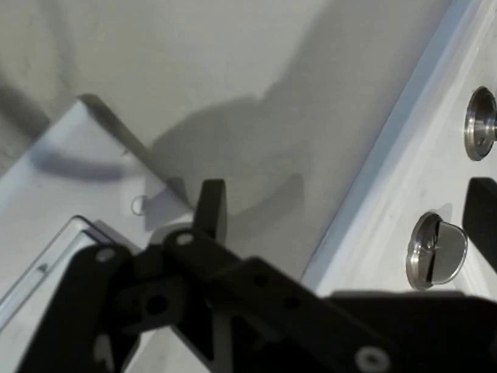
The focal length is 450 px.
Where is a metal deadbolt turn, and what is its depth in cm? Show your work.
Location: (435, 251)
Edges: (407, 245), (463, 263)
Span in the image = √((463 − 407)² + (263 − 245)²) = 59 px
Actual span ≈ 4.7 cm
Distance from the camera = focal length × actual span / span in the image = 450 × 4.7 / 59 = 35.8 cm
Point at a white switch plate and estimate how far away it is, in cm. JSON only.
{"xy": [27, 220], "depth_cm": 13.1}
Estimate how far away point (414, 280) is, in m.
0.34
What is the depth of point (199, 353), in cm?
10.7
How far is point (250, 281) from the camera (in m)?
0.09
